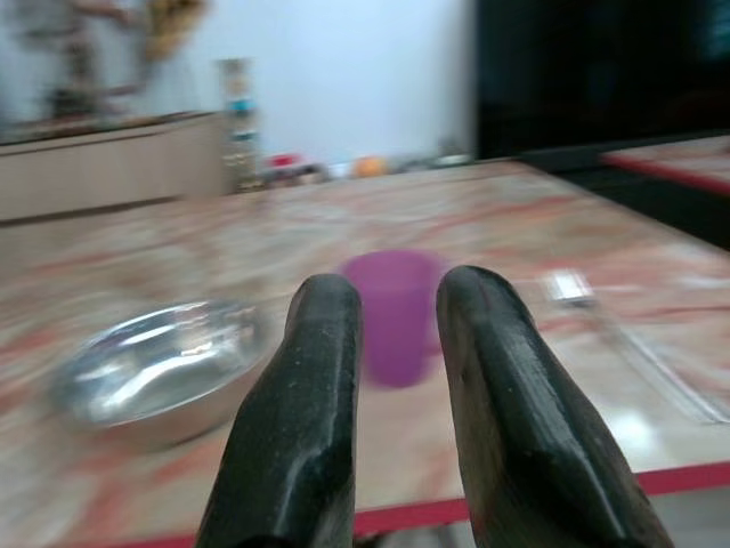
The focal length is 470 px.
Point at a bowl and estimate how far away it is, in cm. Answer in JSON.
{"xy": [161, 365], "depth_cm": 33.3}
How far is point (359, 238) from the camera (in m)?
0.641
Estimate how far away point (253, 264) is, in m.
0.582
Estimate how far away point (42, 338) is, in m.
0.438
